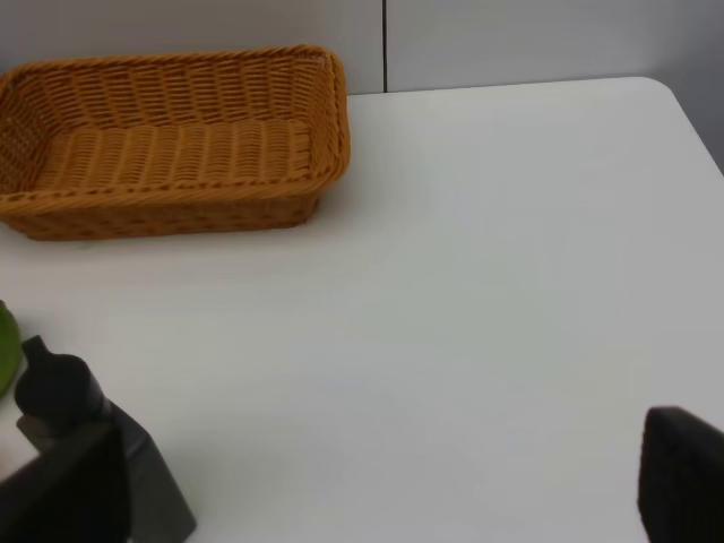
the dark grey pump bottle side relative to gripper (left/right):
Left.
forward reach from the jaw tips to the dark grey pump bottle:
5.2 inches.
